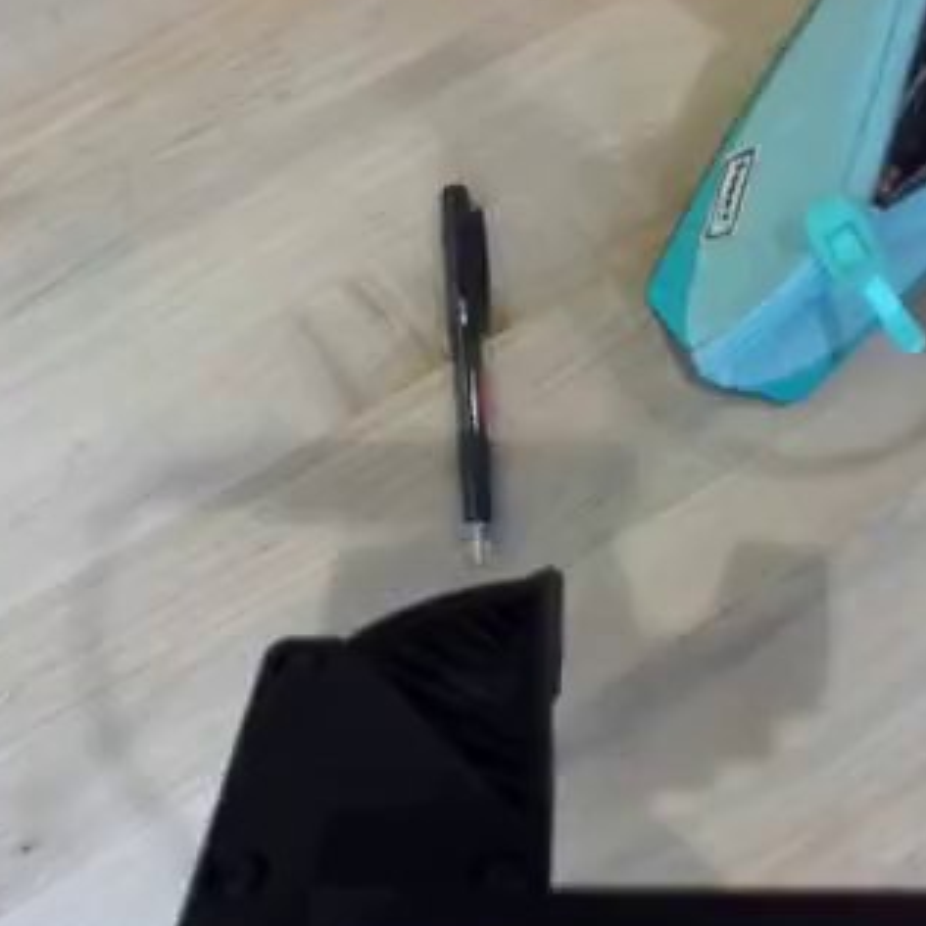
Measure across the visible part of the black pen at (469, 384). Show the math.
Actual span: about 14.2 cm
Edge pixels: (464, 186), (474, 562)
Span in the image = sqrt((474 - 464)^2 + (562 - 186)^2) = 376 px
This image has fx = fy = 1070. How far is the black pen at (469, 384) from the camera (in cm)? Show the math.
Distance = focal length * actual span / span in the image = 1070 * 14.2 / 376 = 40.4 cm
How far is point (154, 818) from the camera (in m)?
0.390
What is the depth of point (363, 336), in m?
0.405
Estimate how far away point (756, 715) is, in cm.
42.6
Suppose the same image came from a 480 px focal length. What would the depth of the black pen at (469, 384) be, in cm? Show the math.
Distance = focal length * actual span / span in the image = 480 * 14.2 / 376 = 18.1 cm
